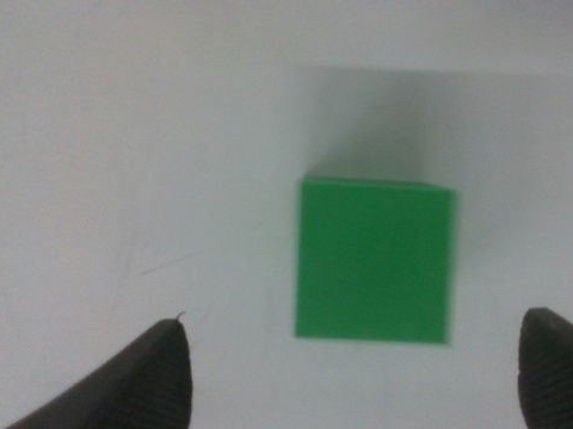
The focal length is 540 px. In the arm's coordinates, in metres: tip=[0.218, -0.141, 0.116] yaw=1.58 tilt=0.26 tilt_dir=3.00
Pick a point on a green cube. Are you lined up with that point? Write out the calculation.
Green cube: at (374, 259)
Spot straight below the gripper: (349, 293)
Error right in the picture ≈ 0.007 m
Error up in the picture ≈ 0.010 m
Picture right, in the arm's axes = (cos(yaw), sin(yaw)) = (cos(1.58), sin(1.58)) = (-0.009, 1.000)
Picture up, in the arm's axes = (-sin(yaw), cos(yaw)) = (-1.000, -0.009)
Move = error right * picture right + error up * picture up = 0.007 * (-0.009, 1.000) + 0.010 * (-1.000, -0.009) = (-0.010, 0.007) m
Goal = tip + move = (0.218, -0.141) + (-0.010, 0.007) = (0.208, -0.134) m
Length of the move = sqrt((-0.010)^2 + 0.007^2) = 0.012 m
Lined up (within 0.02 m)? 0.012 < 0.02, so yes
